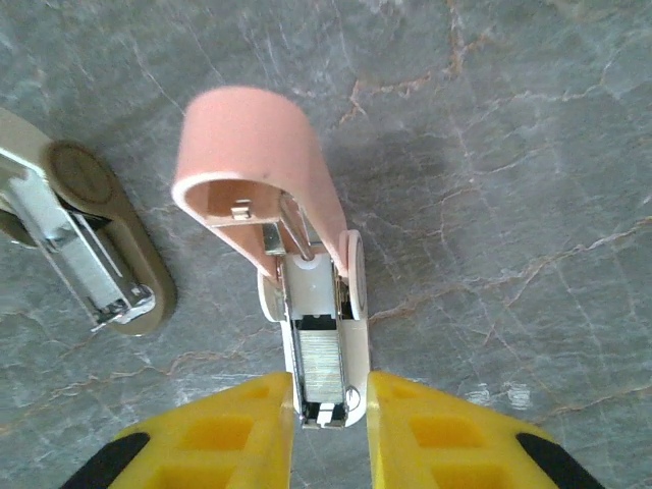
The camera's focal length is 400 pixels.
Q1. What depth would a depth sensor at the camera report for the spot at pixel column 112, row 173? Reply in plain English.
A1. About 13.5 centimetres from the camera.

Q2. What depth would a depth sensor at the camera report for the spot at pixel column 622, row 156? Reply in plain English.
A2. About 11.2 centimetres from the camera.

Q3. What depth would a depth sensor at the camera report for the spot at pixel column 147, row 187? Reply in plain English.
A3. About 13.6 centimetres from the camera.

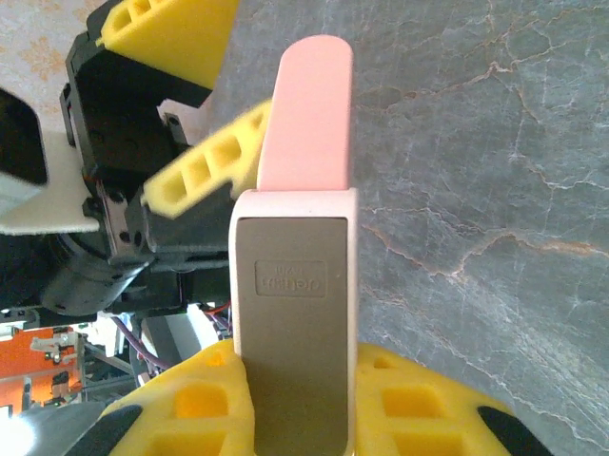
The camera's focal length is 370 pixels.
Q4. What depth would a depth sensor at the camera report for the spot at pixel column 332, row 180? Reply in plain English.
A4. About 8.2 centimetres from the camera.

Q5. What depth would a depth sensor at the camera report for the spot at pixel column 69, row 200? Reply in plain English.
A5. About 15.5 centimetres from the camera.

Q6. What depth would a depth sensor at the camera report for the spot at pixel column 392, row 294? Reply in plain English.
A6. About 27.0 centimetres from the camera.

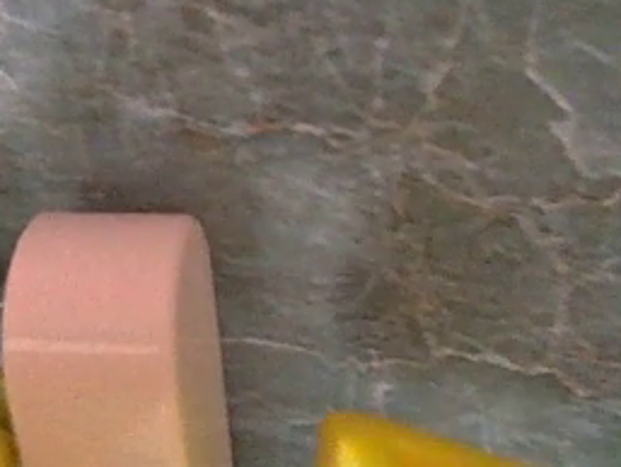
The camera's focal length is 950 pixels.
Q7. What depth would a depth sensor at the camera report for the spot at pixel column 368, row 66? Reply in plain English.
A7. About 8.6 centimetres from the camera.

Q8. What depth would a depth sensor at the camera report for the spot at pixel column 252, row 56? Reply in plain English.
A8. About 8.6 centimetres from the camera.

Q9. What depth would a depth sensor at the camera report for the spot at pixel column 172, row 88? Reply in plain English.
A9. About 8.9 centimetres from the camera.

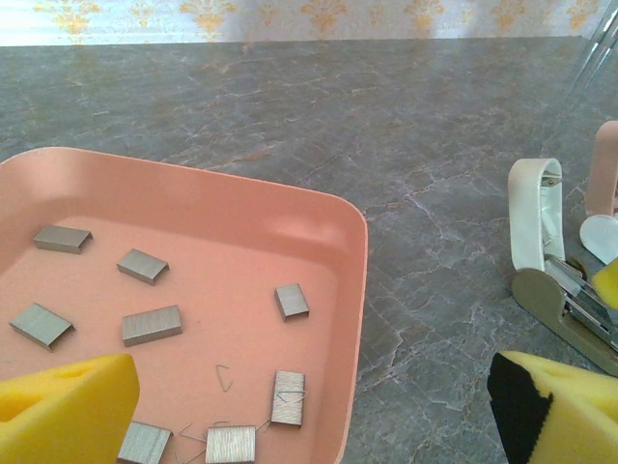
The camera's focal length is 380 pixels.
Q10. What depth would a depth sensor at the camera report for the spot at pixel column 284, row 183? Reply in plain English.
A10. About 26.4 centimetres from the camera.

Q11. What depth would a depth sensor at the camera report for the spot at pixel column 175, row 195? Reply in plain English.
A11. About 20.1 centimetres from the camera.

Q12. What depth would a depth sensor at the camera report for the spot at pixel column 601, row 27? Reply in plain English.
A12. About 61.1 centimetres from the camera.

